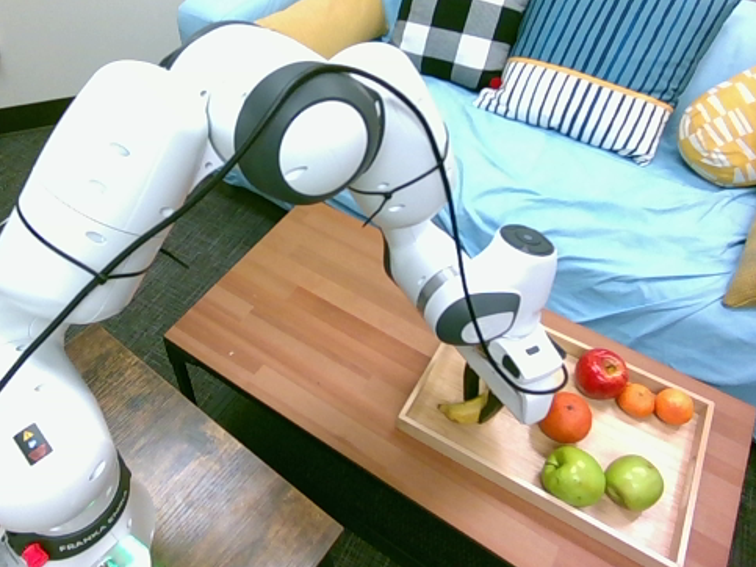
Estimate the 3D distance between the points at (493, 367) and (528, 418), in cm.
8.2
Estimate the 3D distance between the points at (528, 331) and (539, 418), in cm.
12.3
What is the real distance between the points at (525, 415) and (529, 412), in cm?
1.2
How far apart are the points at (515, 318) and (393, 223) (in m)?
0.25
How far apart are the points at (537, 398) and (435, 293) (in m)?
0.21
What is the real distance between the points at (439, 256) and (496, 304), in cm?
9.4
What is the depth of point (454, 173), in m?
0.58
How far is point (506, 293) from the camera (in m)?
0.74
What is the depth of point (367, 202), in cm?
59.9
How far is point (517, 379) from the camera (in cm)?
80.9
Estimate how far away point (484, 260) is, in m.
0.75
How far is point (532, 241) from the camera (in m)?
0.74
